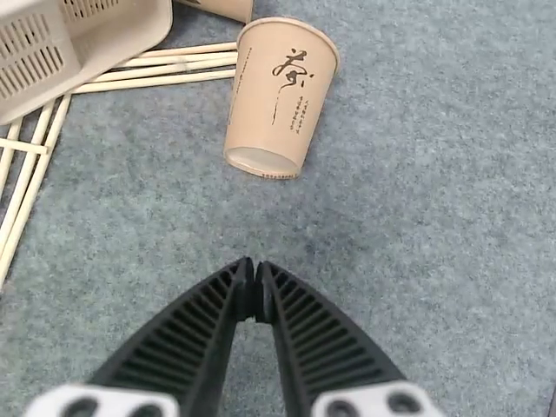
Camera-wise, the spot at pixel 8,58 or the spot at pixel 171,194, which is closer? -> The spot at pixel 8,58.
Of the spot at pixel 45,89 and the spot at pixel 369,33, which has the smaller depth? -> The spot at pixel 45,89.
Distance, the spot at pixel 309,207 to the spot at pixel 8,58, in centimeters? -> 20.2cm.
